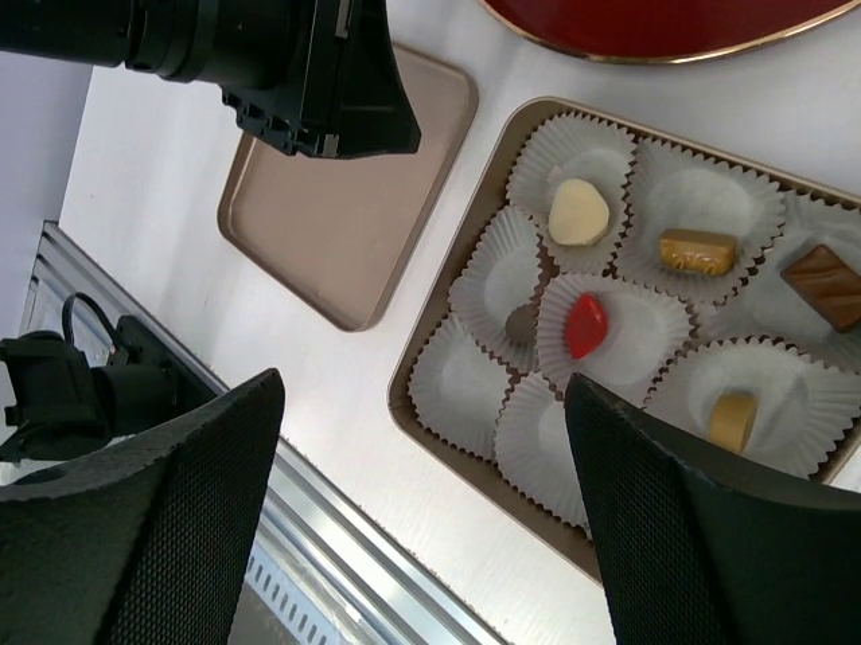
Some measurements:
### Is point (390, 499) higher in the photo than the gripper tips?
No.

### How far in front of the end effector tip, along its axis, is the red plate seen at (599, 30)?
Approximately 21.3 cm.

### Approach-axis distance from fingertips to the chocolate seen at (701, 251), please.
9.5 cm.

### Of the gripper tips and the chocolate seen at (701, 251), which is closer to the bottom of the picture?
The gripper tips are closer to the bottom edge than the chocolate seen at (701, 251).

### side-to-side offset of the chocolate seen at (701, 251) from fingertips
Roughly 12.4 cm to the right.

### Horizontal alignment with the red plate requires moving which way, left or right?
I'm going with right.

